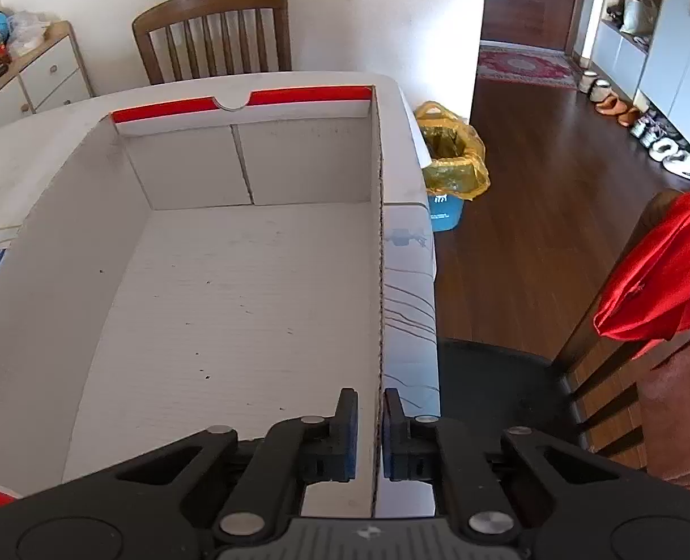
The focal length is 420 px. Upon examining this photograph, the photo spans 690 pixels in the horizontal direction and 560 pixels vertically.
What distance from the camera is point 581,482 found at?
0.07 m

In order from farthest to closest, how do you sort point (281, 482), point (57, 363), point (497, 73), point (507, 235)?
point (497, 73)
point (507, 235)
point (57, 363)
point (281, 482)

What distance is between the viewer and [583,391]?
1.654 feet

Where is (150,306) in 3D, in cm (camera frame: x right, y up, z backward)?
(-14.2, -1.8, -28.6)

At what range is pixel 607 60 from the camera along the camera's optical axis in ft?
6.53

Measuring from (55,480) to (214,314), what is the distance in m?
0.16

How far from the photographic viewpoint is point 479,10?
0.97m

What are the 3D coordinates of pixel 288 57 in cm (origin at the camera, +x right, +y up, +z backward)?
(-15.9, 59.7, -101.9)

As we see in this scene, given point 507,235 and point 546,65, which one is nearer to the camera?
point 507,235

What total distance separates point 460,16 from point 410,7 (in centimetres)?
14.4

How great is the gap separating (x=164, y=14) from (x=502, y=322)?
1.24 meters

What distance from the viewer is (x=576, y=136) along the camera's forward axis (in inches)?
66.18

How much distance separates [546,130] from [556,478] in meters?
2.00

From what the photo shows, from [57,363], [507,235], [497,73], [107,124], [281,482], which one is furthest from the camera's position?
[497,73]

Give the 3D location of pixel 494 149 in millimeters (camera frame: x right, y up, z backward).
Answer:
(601, 538, -1589)

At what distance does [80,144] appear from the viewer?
243mm

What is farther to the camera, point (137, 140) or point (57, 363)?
point (137, 140)

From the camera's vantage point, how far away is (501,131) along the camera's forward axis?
1684 millimetres

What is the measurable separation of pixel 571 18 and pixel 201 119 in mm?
2947

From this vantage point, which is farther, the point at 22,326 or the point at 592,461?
the point at 22,326

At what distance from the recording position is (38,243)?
0.696 feet

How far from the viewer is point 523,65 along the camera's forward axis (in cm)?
217.0

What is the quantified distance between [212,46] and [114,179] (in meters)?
0.96
